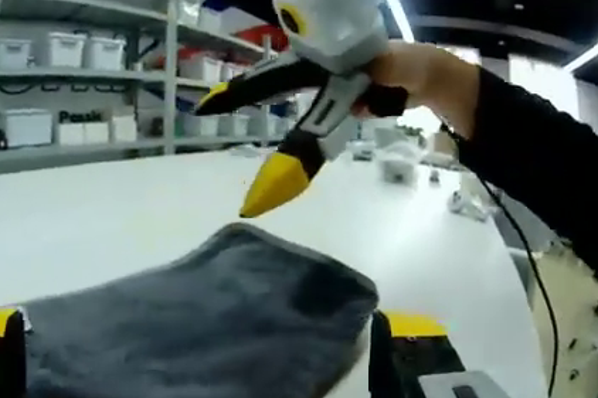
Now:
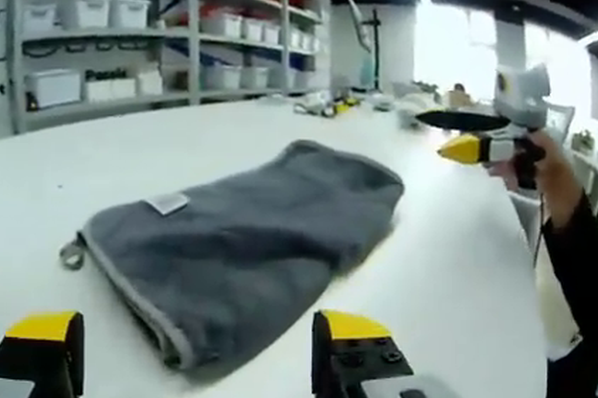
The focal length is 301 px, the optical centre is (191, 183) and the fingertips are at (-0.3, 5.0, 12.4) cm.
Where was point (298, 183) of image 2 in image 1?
[216, 296]
